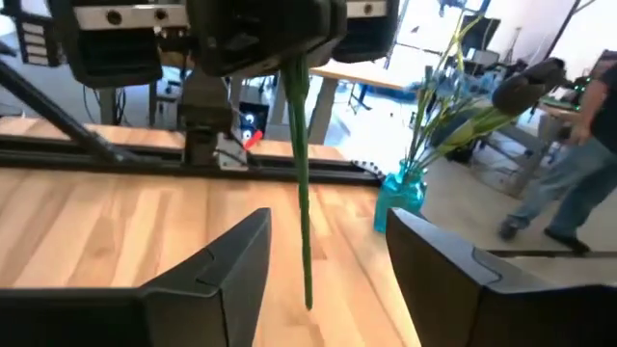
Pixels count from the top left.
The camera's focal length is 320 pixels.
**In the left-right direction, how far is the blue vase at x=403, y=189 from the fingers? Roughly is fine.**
My estimate is 14 centimeters right.

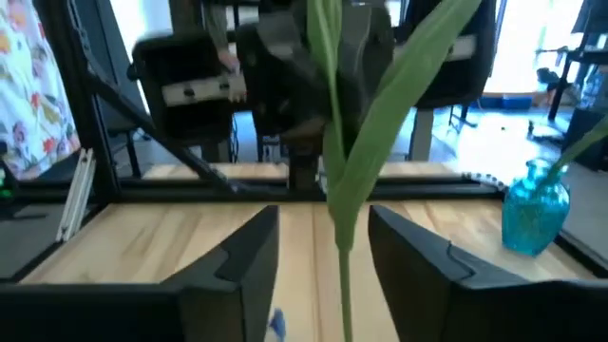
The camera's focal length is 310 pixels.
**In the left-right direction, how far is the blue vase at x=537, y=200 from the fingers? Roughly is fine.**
My estimate is 29 centimeters right.

